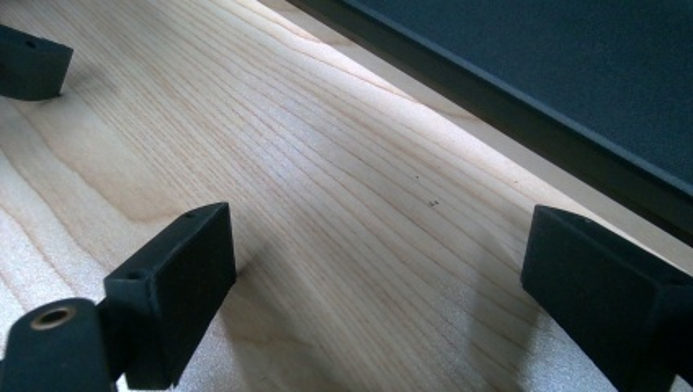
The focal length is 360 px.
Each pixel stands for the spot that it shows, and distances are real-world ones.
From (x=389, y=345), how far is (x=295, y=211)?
57 mm

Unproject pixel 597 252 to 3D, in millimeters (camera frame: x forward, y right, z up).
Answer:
(70, 50, -11)

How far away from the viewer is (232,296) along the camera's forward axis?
0.340 feet

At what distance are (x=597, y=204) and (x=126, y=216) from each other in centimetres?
17.1

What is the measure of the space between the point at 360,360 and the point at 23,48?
158mm

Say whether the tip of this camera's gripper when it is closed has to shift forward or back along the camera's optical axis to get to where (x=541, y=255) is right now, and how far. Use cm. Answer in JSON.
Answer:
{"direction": "back", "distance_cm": 2.5}

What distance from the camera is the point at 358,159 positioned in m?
0.14

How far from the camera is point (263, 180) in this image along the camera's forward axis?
0.14m

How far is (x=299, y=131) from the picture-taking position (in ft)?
0.49

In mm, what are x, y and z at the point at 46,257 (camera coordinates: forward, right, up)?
(121, -103, -21)

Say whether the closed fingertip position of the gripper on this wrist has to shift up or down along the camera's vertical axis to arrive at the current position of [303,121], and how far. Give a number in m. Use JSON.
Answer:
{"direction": "up", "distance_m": 0.038}

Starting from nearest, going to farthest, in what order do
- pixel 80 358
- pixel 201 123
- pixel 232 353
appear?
pixel 80 358 < pixel 232 353 < pixel 201 123

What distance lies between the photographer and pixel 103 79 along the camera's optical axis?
6.54 inches

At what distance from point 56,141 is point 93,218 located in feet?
0.15

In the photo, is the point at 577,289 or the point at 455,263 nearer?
the point at 577,289

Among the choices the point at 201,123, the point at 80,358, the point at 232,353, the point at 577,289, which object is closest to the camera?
the point at 80,358

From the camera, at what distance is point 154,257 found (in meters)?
0.07

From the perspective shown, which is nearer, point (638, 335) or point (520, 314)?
point (638, 335)

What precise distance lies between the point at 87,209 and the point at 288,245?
0.255 ft

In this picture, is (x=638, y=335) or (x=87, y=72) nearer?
(x=638, y=335)

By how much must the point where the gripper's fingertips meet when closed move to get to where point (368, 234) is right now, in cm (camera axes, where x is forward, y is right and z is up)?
(1.6, -0.1, -0.7)

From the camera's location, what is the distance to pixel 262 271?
0.12 m

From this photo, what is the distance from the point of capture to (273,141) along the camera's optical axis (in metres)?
0.15

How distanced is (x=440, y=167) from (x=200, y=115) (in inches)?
4.12

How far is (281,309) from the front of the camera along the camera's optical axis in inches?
4.56

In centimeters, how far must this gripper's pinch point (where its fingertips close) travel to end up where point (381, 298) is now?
2.8

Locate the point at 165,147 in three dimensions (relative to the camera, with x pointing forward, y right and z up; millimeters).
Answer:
(146, -74, 20)
